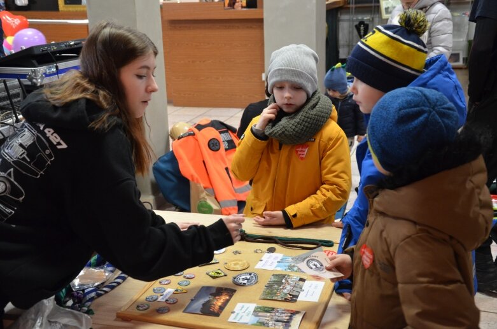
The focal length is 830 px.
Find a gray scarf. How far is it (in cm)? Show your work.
Position in the image: (301, 121)
Opposite edges: (270, 137), (331, 103)
Size in pixels = √((331 − 270)² + (137 − 103)²) = 70 px
Physical size ≈ 24.1 cm
Depth = focal length × physical size ÷ size in pixels = 830 × 24.1 ÷ 70 = 285.8 cm
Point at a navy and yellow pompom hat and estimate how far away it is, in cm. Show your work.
Position in the image: (391, 53)
Opposite edges: (361, 80), (427, 21)
Size in pixels = √((427 − 361)² + (80 − 21)²) = 89 px
Physical size ≈ 25.0 cm
Depth = focal length × physical size ÷ size in pixels = 830 × 25.0 ÷ 89 = 233.1 cm
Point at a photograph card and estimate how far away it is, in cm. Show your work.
Position in the image: (210, 301)
Opposite edges: (183, 310), (235, 291)
Size in pixels = √((235 − 183)² + (310 − 291)²) = 55 px
Physical size ≈ 15.2 cm
Depth = focal length × physical size ÷ size in pixels = 830 × 15.2 ÷ 55 = 229.4 cm
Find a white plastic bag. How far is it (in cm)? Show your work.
Position in the image: (51, 317)
Opposite edges: (9, 326), (91, 319)
Size in pixels = √((91 − 9)² + (326 − 319)²) = 82 px
Physical size ≈ 21.5 cm
Depth = focal length × physical size ÷ size in pixels = 830 × 21.5 ÷ 82 = 217.6 cm
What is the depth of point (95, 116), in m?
2.12
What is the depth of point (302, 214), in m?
2.77
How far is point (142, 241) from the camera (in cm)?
215.6
